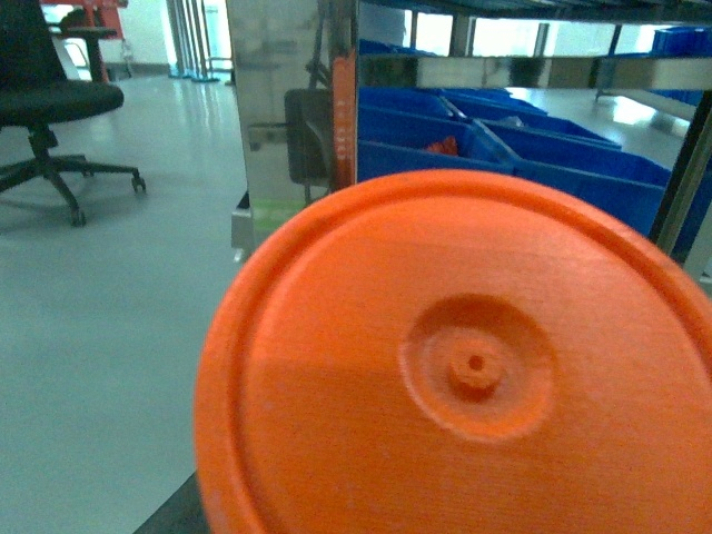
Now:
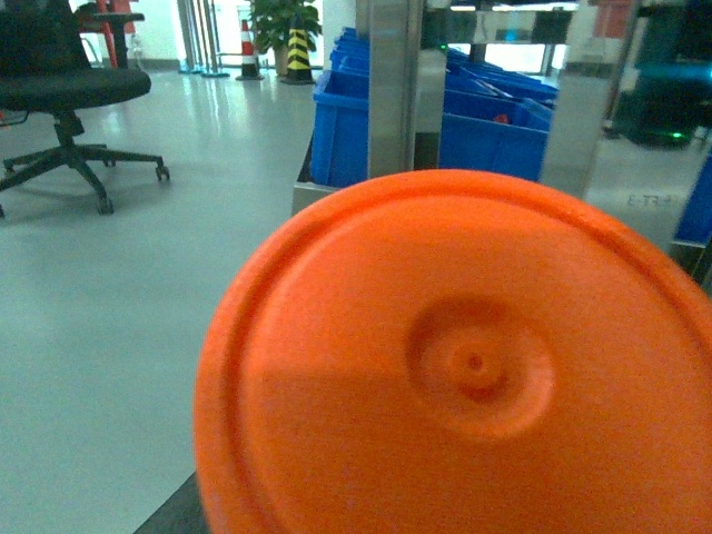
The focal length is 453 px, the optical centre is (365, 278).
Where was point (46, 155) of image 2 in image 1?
[19, 167]
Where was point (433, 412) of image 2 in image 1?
moved
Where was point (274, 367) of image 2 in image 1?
moved
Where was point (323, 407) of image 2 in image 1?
moved
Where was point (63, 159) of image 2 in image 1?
[37, 171]
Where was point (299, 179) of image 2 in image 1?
[240, 205]
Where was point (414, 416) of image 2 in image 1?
moved
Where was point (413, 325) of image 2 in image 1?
moved
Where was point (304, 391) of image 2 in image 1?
moved
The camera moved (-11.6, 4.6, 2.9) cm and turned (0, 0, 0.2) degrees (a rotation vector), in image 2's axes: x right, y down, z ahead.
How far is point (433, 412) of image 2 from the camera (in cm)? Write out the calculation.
In image 1: it moved, so can't triangulate
Depth by eye ≈ 7.1 cm
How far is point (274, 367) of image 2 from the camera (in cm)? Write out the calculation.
In image 1: it moved, so can't triangulate
Depth by eye ≈ 7.4 cm
